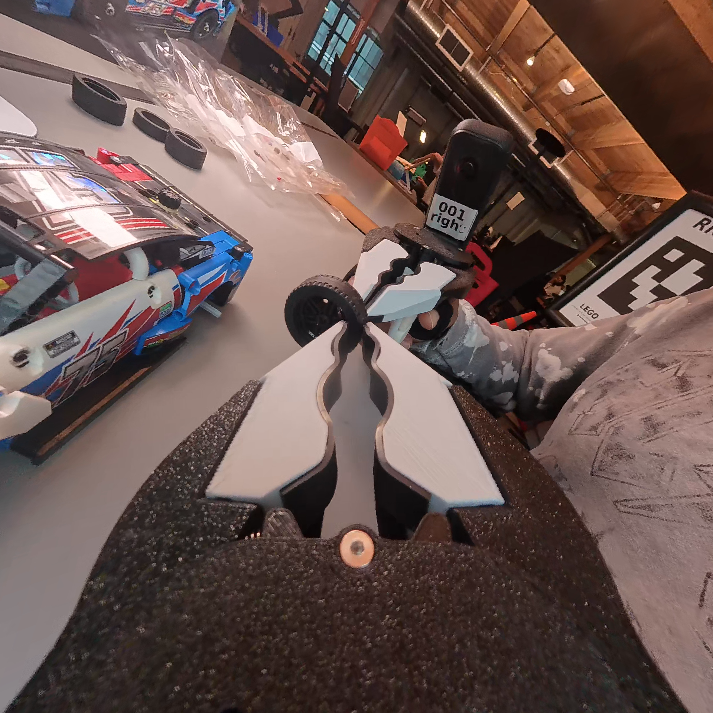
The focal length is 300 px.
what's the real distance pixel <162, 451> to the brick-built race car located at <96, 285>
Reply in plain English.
Close to 85 millimetres.
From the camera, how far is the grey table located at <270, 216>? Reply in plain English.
Roughly 429 millimetres from the viewpoint.
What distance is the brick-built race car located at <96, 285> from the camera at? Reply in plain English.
139 millimetres from the camera.
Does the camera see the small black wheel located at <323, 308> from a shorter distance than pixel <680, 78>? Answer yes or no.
yes
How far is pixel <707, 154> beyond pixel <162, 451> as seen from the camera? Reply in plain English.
The gap is 2790 millimetres.
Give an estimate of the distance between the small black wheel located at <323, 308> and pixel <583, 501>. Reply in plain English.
Roughly 224 millimetres in a straight line.
